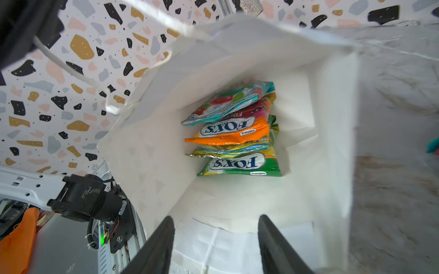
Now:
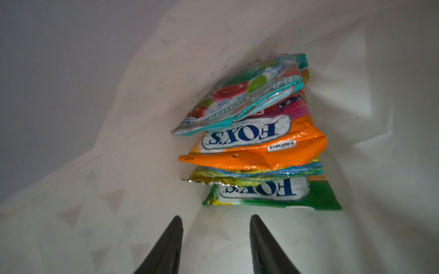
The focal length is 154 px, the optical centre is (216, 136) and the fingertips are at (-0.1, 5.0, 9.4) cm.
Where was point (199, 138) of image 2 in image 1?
[199, 129]
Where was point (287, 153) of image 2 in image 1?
[250, 135]
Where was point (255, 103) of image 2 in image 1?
[234, 106]
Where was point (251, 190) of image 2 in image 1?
[230, 164]
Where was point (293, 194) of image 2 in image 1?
[255, 165]
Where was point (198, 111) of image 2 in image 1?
[200, 110]
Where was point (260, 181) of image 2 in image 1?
[235, 155]
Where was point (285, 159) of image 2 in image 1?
[248, 138]
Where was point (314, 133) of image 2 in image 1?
[264, 124]
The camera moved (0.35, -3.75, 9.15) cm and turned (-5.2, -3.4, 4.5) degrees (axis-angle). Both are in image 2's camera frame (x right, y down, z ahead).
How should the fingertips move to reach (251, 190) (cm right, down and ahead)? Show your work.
In image 1: (230, 164)
Lens distortion: small
Corrected for the turn = (230, 164) rotated by (5.2, 3.4, -4.5) degrees = (241, 148)
Disparity in y = 148 - 190 = -42 px
Pixels from centre = 148 - 136 = 12 px
Depth = (focal length * move down - pixels from centre * move ahead) / disparity = (154 * (-3.75) - 12 * 9.15) / (-42) = (-577.5 - 109.8) / (-42) = -687.3 / (-42) = 16.4 cm
Right of the camera ~ 3.7 cm
Down from the camera ~ 5.4 cm
Offset = (right, down, depth) - fingertips = (3.7, 5.4, 16.4) - (-0.1, 5.0, 9.4) = (3.8, 0.4, 7.0) cm
Between the fingers? no
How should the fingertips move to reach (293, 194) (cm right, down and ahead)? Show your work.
In image 1: (255, 165)
Lens distortion: small
Corrected for the turn = (255, 165) rotated by (5.2, 3.4, -4.5) degrees = (266, 148)
Disparity in y = 148 - 194 = -46 px
Pixels from centre = 148 - 136 = 12 px
Depth = (focal length * move down - pixels from centre * move ahead) / disparity = (154 * (-3.75) - 12 * 9.15) / (-46) = (-577.5 - 109.8) / (-46) = -687.3 / (-46) = 14.9 cm
Right of the camera ~ 7.5 cm
Down from the camera ~ 5.3 cm
Offset = (right, down, depth) - fingertips = (7.5, 5.3, 14.9) - (-0.1, 5.0, 9.4) = (7.6, 0.3, 5.5) cm
Between the fingers? no
